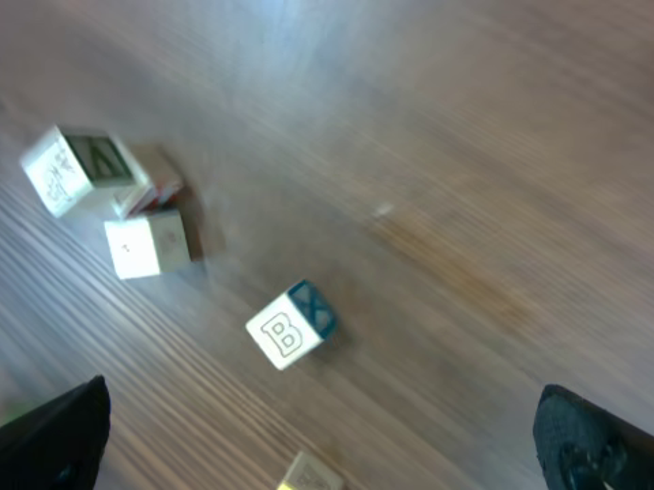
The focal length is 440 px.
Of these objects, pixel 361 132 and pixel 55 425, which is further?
pixel 361 132

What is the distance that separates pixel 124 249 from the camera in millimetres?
238

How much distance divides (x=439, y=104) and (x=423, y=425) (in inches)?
6.52

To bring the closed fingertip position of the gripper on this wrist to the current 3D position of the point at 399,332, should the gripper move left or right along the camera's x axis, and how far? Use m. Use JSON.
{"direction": "right", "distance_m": 0.039}

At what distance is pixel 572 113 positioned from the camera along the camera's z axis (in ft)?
0.623

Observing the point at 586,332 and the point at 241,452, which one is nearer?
the point at 586,332

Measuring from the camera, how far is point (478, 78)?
7.81 inches

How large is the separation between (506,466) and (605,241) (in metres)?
0.124

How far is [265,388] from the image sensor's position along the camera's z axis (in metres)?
0.264

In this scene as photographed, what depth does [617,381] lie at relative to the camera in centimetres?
20.4

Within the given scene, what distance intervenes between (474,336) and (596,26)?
0.147 metres

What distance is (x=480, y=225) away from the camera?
8.26 inches

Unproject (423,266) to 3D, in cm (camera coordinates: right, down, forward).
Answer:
(4.8, 1.1, 22.2)

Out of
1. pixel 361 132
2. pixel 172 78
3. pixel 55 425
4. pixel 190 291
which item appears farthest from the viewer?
pixel 190 291

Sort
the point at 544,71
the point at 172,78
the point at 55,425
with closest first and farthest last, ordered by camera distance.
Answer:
the point at 55,425
the point at 544,71
the point at 172,78

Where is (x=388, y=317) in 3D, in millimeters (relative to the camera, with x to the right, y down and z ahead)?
(32, 38, 232)

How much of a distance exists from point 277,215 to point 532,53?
14.3 cm

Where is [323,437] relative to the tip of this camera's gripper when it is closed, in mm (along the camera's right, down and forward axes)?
(-1, 78, 163)

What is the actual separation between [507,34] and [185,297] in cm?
22.0

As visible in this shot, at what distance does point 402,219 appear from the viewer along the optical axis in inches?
8.68

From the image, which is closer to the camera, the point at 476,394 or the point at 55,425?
the point at 55,425

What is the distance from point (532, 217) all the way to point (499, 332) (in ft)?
0.191

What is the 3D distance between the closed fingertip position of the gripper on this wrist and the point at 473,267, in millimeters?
141

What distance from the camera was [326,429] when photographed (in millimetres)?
256

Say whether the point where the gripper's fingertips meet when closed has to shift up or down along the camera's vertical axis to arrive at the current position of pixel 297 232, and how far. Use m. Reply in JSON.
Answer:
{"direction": "up", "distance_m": 0.042}

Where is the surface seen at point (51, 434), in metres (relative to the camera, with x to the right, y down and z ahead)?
(-0.047, 0.033, 0.075)

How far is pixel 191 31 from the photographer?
0.237 metres
